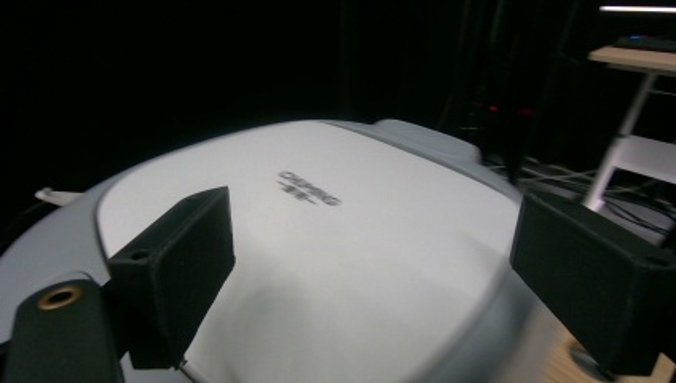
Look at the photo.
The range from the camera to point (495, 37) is 6.1 feet.
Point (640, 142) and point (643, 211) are 1.4 feet apart.
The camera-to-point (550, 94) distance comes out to 4.5 feet.
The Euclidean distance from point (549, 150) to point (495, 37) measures 2.3 feet.
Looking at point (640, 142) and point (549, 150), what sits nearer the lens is point (640, 142).
